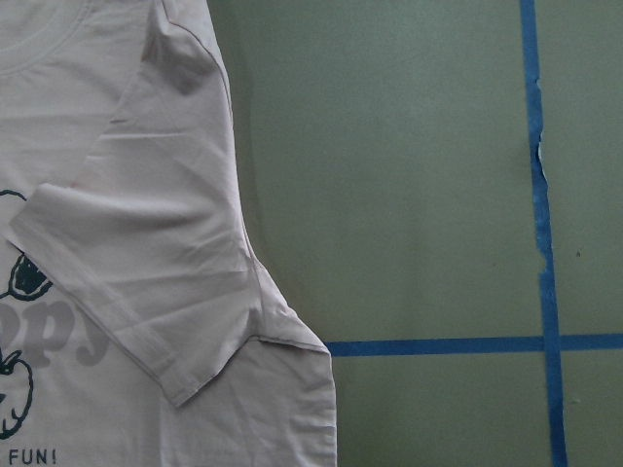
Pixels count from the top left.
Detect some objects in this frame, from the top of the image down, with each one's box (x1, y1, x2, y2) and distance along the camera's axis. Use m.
white t-shirt: [0, 0, 336, 467], 0.306 m
blue tape: [521, 0, 568, 467], 0.294 m
blue tape: [561, 334, 623, 351], 0.291 m
blue tape: [326, 337, 544, 357], 0.296 m

